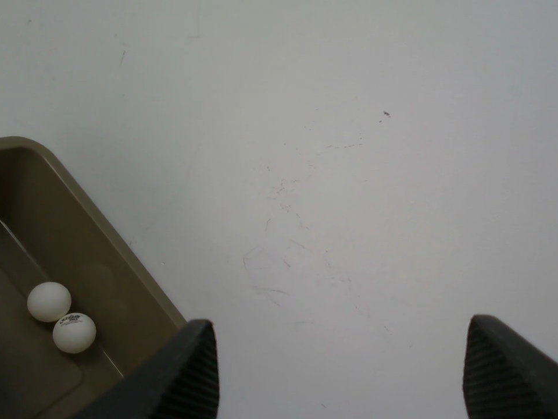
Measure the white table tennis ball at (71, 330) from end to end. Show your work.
Real size ≈ 3.9 cm
Endpoints: (60, 319), (88, 347)
Size in the image = sqrt((88 - 60)^2 + (347 - 319)^2) = 40 px
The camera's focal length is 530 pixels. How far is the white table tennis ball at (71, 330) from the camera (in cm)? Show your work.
Depth = focal length * real size / size in the image = 530 * 3.9 / 40 = 51.7 cm
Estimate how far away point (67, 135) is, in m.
0.56
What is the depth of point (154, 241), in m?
0.55
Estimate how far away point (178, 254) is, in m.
0.55
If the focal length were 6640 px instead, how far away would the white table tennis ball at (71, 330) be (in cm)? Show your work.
Depth = focal length * real size / size in the image = 6640 * 3.9 / 40 = 647.4 cm
